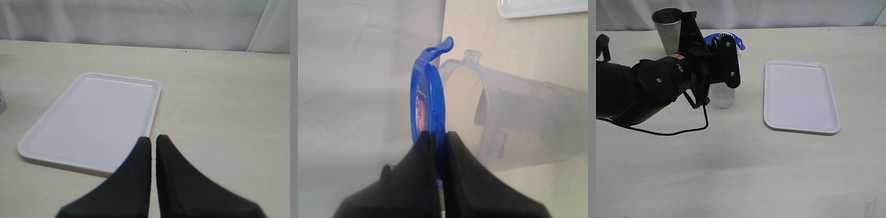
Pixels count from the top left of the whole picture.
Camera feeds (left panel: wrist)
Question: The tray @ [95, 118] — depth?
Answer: 41.7 cm

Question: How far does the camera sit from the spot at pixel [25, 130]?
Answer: 38.6 cm

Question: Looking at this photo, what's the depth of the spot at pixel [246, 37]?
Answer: 65.1 cm

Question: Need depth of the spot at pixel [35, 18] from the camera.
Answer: 67.9 cm

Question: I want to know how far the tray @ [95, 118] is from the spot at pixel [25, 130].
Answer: 11.9 cm

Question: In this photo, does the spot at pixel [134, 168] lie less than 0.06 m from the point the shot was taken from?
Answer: no

